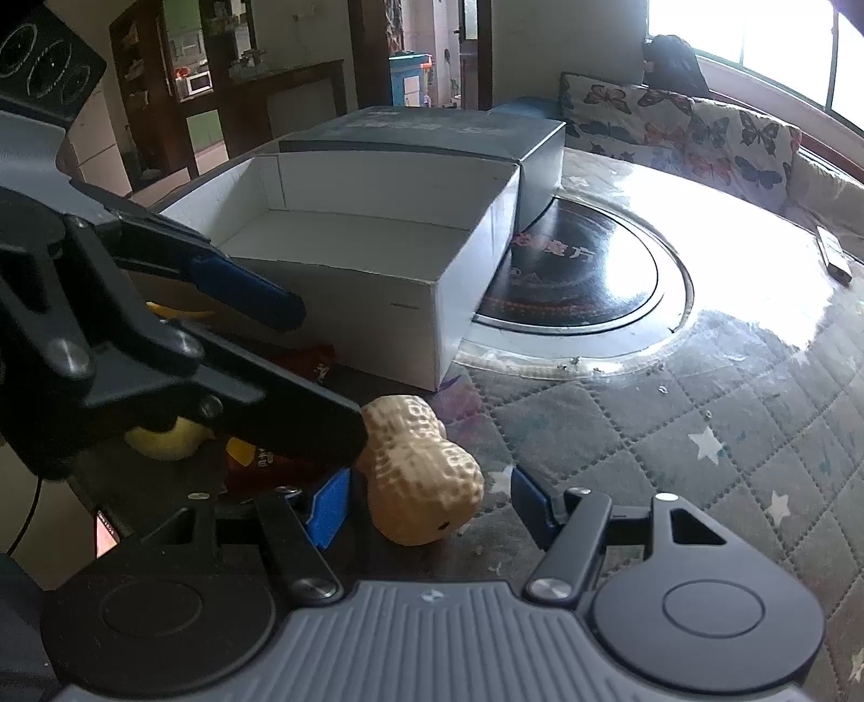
How wide must the gripper open to fit around the yellow toy at pixel (424, 491)? 3.6 cm.
So how far away from us is the yellow toy at pixel (424, 491) in this picture? 12.6 cm.
How long is the yellow toy at pixel (424, 491) at its longest point? 5.4 cm.
